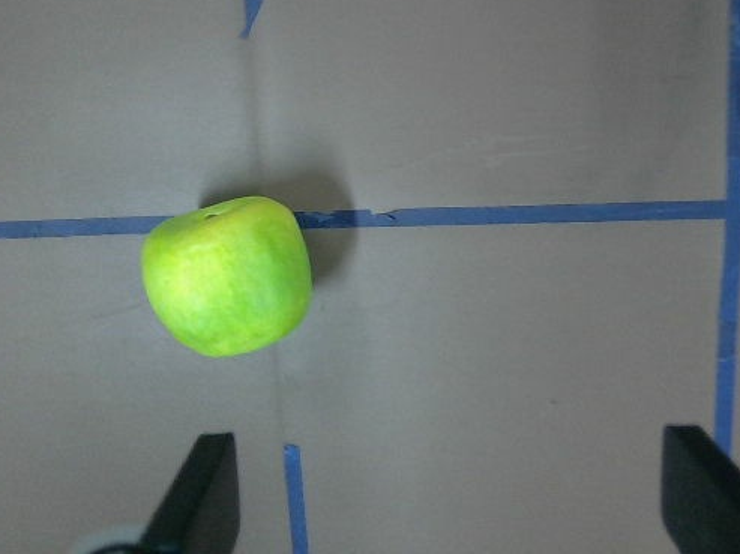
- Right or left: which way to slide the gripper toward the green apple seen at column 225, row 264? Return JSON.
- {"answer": "left"}
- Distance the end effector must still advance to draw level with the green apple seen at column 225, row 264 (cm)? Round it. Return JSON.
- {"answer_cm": 16}
